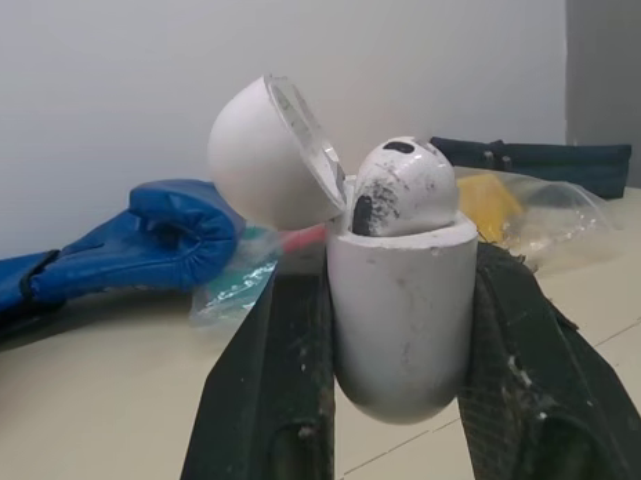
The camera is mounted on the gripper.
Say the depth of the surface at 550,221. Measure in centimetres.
Close to 49.5 centimetres.

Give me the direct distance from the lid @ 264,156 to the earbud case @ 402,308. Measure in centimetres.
About 2.6 centimetres.

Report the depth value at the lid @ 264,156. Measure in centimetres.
Around 6.8 centimetres.

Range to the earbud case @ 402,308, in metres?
It's roughly 0.070 metres from the lens.

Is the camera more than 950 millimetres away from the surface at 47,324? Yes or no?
No

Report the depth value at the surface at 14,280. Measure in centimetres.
The depth is 45.9 centimetres.

